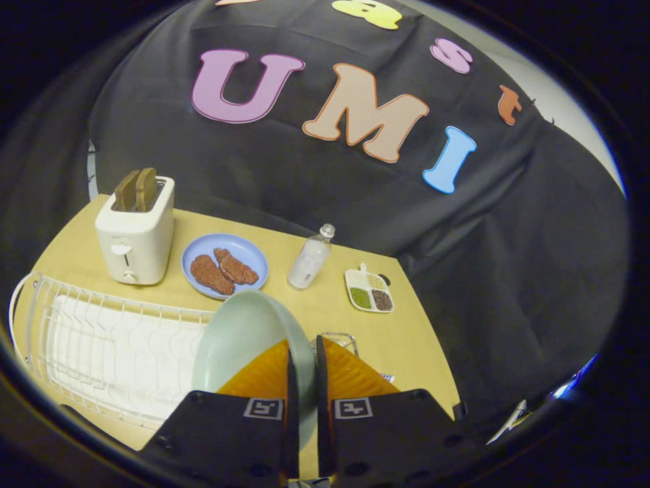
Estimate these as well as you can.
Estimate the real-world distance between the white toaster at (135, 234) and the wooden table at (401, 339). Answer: 659 mm
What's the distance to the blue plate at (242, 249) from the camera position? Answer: 545 mm
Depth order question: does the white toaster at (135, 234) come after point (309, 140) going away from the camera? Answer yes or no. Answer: No
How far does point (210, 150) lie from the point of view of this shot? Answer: 572 mm
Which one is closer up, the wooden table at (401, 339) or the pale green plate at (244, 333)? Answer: The pale green plate
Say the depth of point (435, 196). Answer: 762 mm
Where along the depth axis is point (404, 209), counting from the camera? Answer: 786 mm
